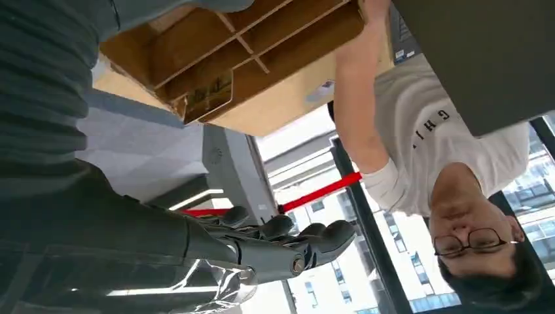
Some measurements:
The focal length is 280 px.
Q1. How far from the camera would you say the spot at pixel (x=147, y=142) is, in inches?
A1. 88.7 inches

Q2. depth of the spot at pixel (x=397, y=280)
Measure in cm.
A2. 300.2 centimeters

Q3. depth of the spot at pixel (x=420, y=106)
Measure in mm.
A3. 796 millimeters

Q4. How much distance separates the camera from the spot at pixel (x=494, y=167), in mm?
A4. 708 millimeters

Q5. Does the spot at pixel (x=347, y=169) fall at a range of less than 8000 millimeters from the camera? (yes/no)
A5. Yes

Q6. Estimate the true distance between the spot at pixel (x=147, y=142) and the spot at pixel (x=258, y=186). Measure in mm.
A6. 1205 millimeters

